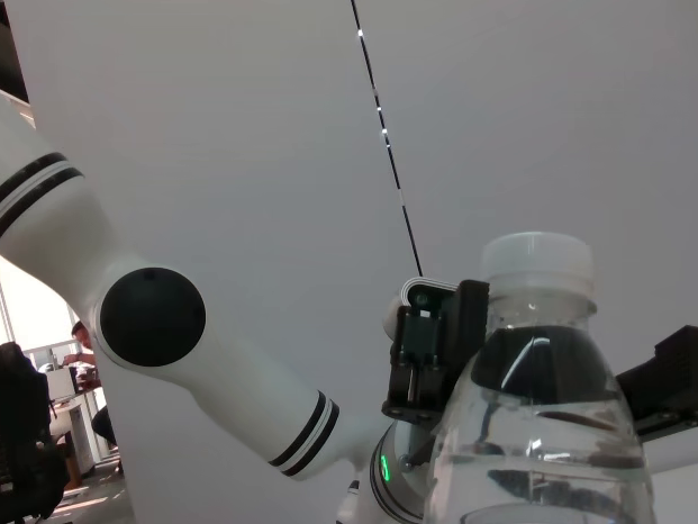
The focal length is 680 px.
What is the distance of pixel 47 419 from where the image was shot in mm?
3292

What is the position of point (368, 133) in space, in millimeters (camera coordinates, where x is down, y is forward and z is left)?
(-153, 806, -23)

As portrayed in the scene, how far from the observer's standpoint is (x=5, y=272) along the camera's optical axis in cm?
441.7

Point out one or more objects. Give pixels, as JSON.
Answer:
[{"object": "bottle", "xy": [537, 386]}]

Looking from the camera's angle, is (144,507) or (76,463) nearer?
(144,507)

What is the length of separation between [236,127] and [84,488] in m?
3.722

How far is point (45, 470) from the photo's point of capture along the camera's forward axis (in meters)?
3.199

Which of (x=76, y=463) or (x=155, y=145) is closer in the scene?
(x=155, y=145)

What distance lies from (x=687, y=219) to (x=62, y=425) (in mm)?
3992

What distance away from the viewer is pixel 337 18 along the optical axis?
0.803 m

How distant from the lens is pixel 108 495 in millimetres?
3702

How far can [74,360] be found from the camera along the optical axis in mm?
4506

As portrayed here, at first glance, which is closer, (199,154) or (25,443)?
(199,154)

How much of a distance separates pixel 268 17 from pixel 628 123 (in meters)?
0.440

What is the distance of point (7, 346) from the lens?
3223mm

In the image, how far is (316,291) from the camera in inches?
31.86

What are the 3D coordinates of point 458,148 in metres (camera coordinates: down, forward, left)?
(-0.134, 0.806, -0.129)

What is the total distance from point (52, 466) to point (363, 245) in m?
2.961
